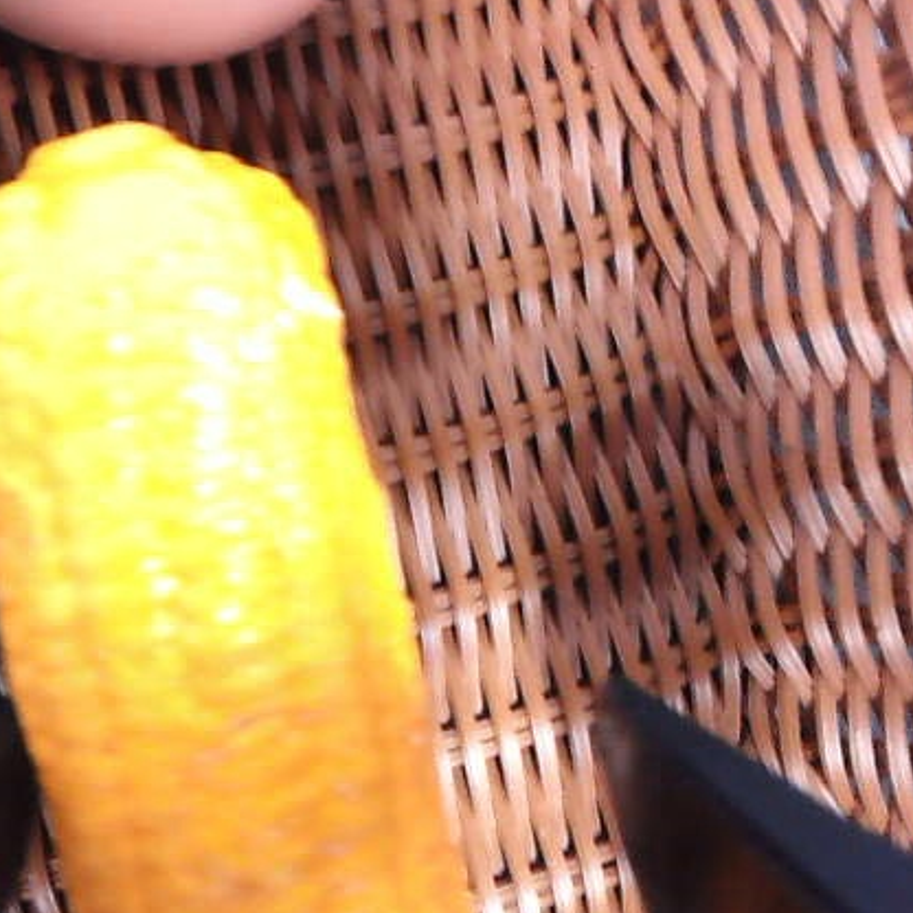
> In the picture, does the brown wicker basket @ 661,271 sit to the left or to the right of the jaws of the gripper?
Right
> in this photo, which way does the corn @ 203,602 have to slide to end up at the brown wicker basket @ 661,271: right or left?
Right
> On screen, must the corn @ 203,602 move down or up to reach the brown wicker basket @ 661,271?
Up
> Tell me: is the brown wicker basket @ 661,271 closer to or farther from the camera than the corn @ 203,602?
Farther
